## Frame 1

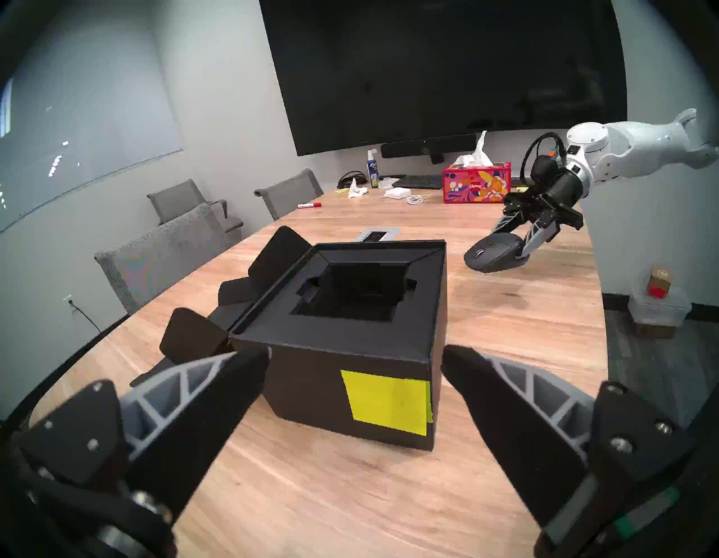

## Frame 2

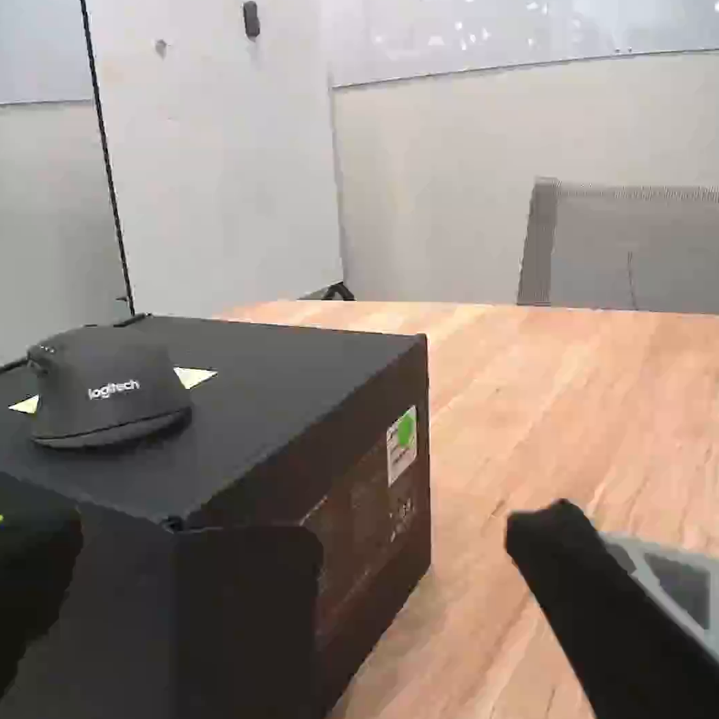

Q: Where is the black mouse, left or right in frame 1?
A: right
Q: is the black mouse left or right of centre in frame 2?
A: left
